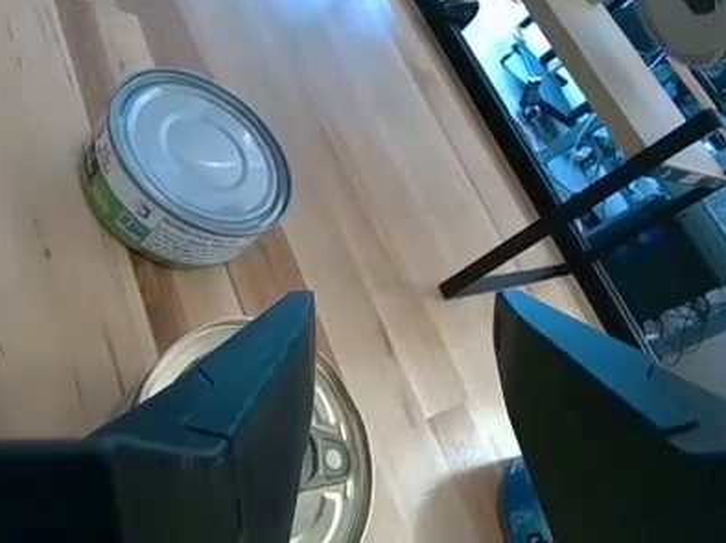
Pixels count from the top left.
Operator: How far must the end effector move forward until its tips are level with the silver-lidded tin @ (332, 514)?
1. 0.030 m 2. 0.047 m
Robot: 2.
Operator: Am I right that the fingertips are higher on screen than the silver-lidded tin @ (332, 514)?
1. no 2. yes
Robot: 2.
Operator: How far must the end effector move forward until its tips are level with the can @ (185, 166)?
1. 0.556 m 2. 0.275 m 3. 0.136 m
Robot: 3.
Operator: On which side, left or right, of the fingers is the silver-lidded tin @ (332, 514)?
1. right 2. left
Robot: 2.
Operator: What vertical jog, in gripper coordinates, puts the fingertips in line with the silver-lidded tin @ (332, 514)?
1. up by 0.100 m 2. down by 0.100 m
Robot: 2.
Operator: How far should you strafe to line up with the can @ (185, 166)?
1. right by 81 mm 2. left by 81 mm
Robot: 2.
